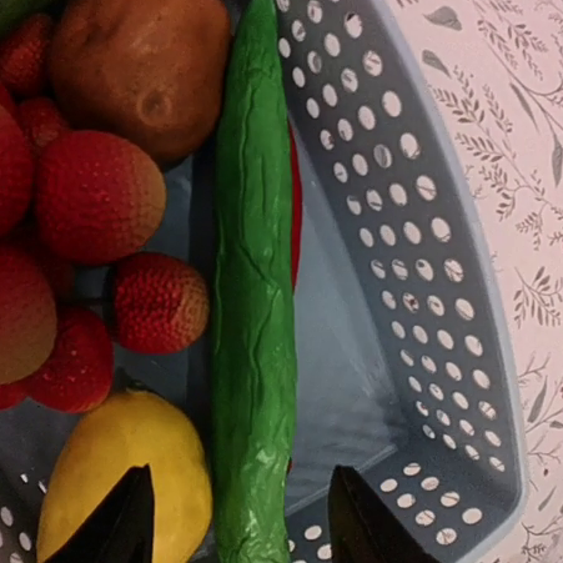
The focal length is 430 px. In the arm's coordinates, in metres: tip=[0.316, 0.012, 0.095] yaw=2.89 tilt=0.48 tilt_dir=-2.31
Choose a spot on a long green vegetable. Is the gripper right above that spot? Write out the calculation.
Long green vegetable: pixel (251, 288)
Where the gripper would land: (192, 384)
Offset right in the image ≈ 0.014 m
Offset up in the image ≈ 0.045 m
Image right, in the arm's axes = (cos(yaw), sin(yaw)) = (cos(2.89), sin(2.89)) = (-0.969, 0.249)
Image up, in the arm's axes = (-sin(yaw), cos(yaw)) = (-0.249, -0.969)
Move = offset right · image right + offset up · image up = 0.014 · (-0.969, 0.249) + 0.045 · (-0.249, -0.969) = (-0.025, -0.040) m
Target = tip + move = (0.316, 0.012) + (-0.025, -0.040) = (0.291, -0.028) m
Distance to move = √((-0.025)² + (-0.040)²) = 0.047 m
Lined up (within 0.02 m)? 0.047 ≥ 0.02, so no
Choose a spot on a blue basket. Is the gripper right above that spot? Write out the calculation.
Blue basket: pixel (432, 288)
Where the gripper would land: (192, 384)
Offset right in the image ≈ 0.082 m
Offset up in the image ≈ 0.044 m
Image right, in the arm's axes = (cos(yaw), sin(yaw)) = (cos(2.89), sin(2.89)) = (-0.969, 0.249)
Image up, in the arm's axes = (-sin(yaw), cos(yaw)) = (-0.249, -0.969)
Move = offset right · image right + offset up · image up = 0.082 · (-0.969, 0.249) + 0.044 · (-0.249, -0.969) = (-0.090, -0.022) m
Target = tip + move = (0.316, 0.012) + (-0.090, -0.022) = (0.226, -0.010) m
Distance to move = √((-0.090)² + (-0.022)²) = 0.093 m
Lined up (within 0.02 m)? 0.093 ≥ 0.02, so no
